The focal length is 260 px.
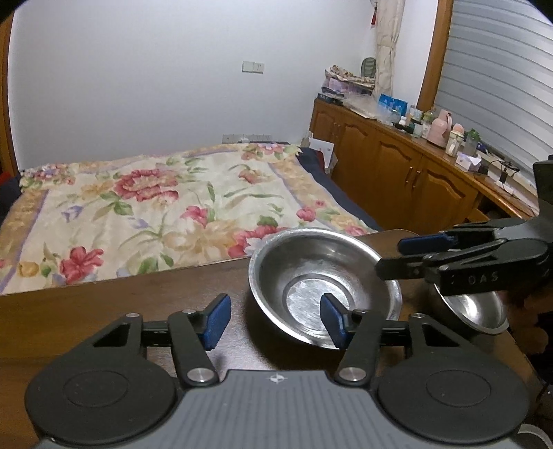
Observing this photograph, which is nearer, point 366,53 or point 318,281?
point 318,281

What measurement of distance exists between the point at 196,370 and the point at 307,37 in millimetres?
2206

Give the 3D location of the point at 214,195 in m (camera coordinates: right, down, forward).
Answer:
(-0.226, -0.161, 0.867)

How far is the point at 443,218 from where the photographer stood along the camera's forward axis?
1.099 metres

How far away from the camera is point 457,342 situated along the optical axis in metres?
0.070

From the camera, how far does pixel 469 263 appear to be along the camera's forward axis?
0.429ft

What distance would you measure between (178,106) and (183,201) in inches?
46.88

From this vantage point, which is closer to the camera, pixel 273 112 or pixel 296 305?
pixel 296 305

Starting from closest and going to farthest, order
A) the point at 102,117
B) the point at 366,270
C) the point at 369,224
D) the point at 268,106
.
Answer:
the point at 366,270 → the point at 369,224 → the point at 102,117 → the point at 268,106

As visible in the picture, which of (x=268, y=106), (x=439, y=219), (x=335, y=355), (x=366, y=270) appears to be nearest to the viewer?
(x=335, y=355)

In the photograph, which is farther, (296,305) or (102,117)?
(102,117)

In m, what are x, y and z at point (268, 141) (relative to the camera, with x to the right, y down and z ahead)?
(-0.100, -0.830, 2.033)

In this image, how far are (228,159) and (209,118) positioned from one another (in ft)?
2.862

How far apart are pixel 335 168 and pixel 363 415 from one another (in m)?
1.958

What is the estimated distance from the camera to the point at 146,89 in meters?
1.365

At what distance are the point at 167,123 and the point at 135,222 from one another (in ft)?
4.178

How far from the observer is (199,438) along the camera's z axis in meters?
0.039

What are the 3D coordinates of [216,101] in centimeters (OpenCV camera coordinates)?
(-46.5, -103.1, 164.9)

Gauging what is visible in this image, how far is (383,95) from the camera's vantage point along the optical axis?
5.201ft

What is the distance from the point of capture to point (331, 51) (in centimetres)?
167.2

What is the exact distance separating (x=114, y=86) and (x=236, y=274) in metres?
1.820

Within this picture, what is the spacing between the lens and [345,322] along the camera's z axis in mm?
103

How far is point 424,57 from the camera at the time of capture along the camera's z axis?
1.268 metres
